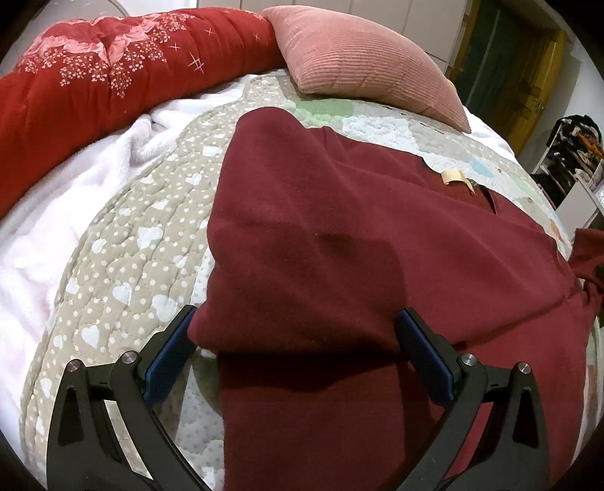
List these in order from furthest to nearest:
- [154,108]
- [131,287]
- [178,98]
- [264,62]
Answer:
[264,62]
[178,98]
[154,108]
[131,287]

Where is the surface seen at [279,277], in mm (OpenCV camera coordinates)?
(-7, 12, 86)

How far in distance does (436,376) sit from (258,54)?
0.526 metres

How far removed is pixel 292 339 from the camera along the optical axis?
0.268 ft

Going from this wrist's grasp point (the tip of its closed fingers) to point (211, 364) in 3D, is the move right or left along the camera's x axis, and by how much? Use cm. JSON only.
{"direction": "left", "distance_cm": 3.9}

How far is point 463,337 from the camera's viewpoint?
0.330 ft

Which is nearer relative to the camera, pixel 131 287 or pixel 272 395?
pixel 272 395

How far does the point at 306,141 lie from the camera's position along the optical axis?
12.0 centimetres

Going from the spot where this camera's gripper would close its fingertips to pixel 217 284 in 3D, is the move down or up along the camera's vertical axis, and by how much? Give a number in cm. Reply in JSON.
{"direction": "up", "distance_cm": 2.0}

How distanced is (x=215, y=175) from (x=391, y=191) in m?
0.128

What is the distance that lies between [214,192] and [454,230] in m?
0.170

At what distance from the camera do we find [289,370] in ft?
0.282

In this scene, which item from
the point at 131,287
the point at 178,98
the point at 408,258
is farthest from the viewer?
the point at 178,98

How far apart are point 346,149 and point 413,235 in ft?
0.320

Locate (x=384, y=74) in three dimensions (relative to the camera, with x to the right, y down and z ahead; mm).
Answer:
(128, -257, 260)

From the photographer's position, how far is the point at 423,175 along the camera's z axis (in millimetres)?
195

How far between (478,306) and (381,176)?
0.370ft

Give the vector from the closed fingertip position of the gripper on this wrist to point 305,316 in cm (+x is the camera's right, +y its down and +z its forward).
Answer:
(0.3, -0.9, -4.7)

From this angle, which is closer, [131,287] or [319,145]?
[131,287]

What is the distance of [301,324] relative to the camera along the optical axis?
3.25 inches

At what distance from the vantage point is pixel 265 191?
10.1 centimetres

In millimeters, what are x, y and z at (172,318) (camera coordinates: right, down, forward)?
(-61, 35, 98)

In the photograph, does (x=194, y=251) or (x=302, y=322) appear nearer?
(x=302, y=322)

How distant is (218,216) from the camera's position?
97mm

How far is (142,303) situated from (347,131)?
10.03 inches

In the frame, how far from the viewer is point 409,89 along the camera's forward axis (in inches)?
11.57

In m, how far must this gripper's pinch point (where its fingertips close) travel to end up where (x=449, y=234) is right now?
0.110
